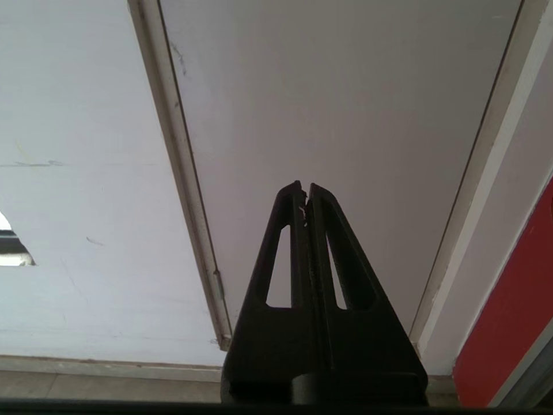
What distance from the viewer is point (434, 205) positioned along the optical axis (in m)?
0.742

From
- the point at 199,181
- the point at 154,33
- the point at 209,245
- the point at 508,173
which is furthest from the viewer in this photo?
the point at 209,245

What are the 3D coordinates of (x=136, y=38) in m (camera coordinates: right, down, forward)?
(-0.207, -0.248, 0.551)

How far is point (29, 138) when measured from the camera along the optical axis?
0.669 m

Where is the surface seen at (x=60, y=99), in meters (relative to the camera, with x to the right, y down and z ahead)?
(-0.359, -0.179, 0.618)

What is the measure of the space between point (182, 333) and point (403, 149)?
0.770m

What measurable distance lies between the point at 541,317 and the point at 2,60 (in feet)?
3.248

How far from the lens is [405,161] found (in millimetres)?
682

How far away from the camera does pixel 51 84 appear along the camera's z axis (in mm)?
603

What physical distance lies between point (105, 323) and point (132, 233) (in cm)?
40.0

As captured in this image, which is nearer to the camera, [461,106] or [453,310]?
[461,106]

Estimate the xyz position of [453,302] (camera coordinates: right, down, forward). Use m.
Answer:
(0.411, 0.221, 0.875)

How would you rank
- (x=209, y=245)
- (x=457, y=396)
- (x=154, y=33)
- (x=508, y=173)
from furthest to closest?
(x=457, y=396), (x=209, y=245), (x=508, y=173), (x=154, y=33)

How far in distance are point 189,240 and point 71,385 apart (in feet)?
2.661

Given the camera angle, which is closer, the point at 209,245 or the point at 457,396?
the point at 209,245

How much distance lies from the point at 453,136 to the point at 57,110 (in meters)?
0.674

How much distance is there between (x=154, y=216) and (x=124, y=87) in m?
0.271

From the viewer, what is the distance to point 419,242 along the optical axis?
2.652 feet

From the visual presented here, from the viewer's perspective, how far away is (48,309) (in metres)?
1.021

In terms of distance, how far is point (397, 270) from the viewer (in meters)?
0.869

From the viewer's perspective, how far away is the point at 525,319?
2.306ft

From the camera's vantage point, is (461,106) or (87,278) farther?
(87,278)

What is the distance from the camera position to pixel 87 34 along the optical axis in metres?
0.551
